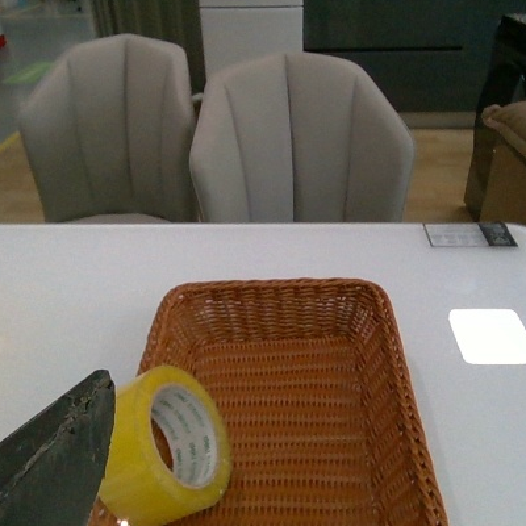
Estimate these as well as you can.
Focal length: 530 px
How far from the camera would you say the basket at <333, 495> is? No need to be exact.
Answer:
429 millimeters
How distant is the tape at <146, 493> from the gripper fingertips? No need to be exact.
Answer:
300 millimeters
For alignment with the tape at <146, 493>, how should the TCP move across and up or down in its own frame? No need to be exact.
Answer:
104 millimeters left; 236 millimeters down
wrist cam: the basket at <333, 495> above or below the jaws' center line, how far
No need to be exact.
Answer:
305 millimeters down
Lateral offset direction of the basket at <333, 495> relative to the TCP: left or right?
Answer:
right
